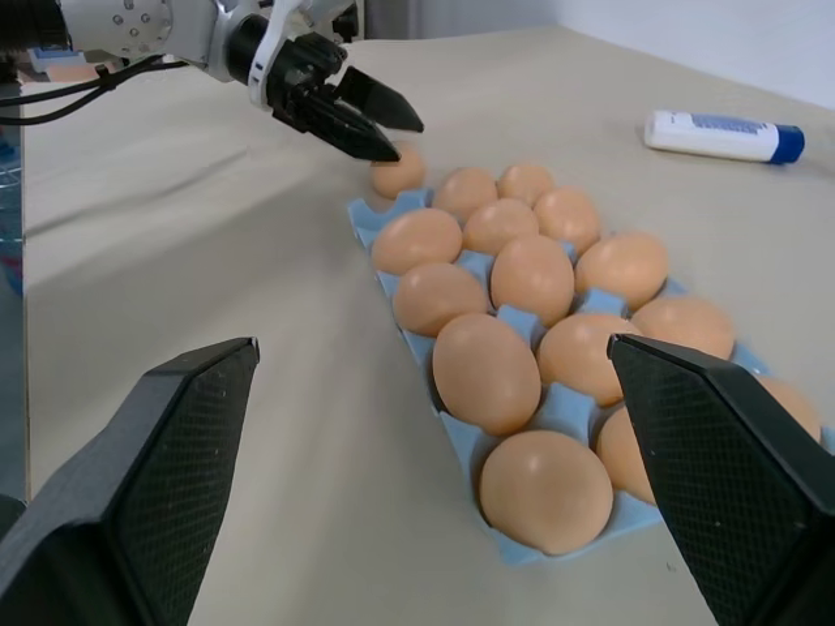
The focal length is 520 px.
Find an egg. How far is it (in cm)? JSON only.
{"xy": [546, 494], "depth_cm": 17.4}
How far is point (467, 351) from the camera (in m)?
0.214
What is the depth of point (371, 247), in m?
0.296
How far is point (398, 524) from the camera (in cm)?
19.8
